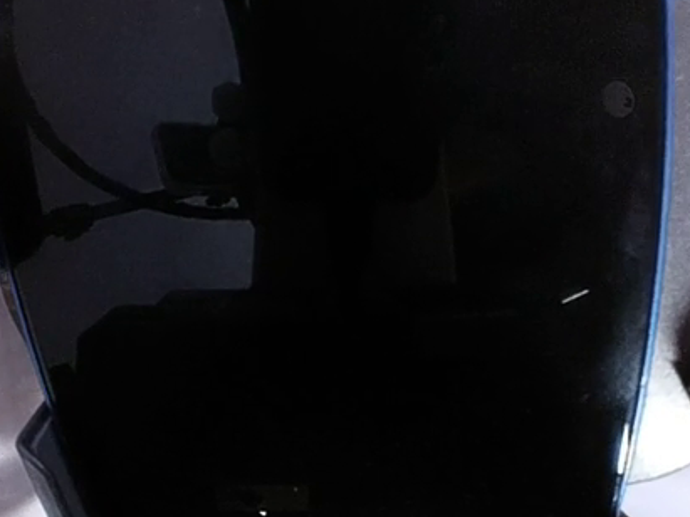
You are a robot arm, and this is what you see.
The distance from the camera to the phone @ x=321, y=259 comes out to 5.9 centimetres.
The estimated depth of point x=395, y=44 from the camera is 5.1 centimetres.
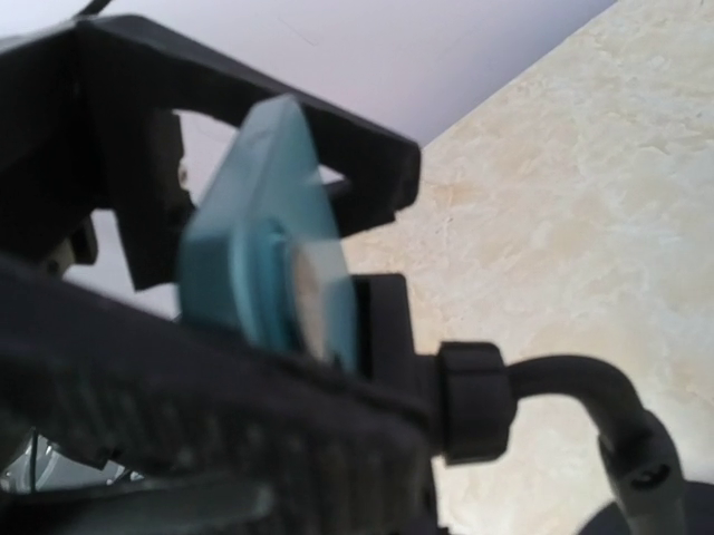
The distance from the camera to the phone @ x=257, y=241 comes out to 6.1 centimetres.
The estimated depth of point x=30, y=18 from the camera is 46.3 centimetres.
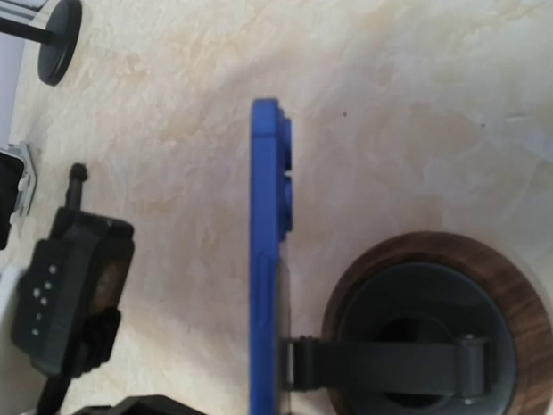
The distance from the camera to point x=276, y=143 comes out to 12.0 centimetres.
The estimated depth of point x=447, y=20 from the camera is 17.1 centimetres.
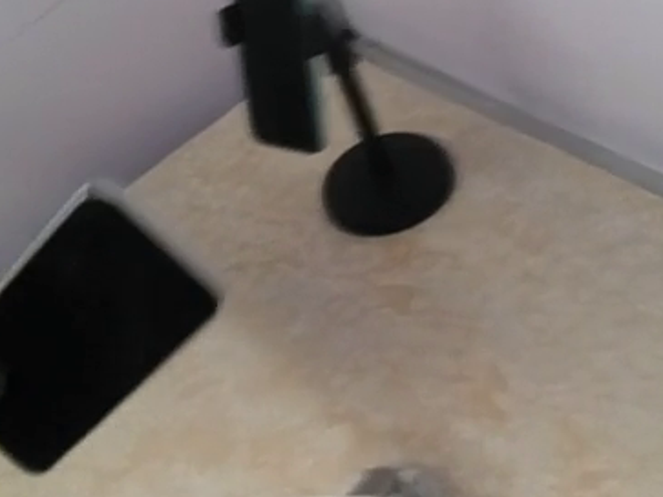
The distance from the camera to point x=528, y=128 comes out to 80.4 centimetres.
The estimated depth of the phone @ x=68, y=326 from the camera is 37.3 centimetres.
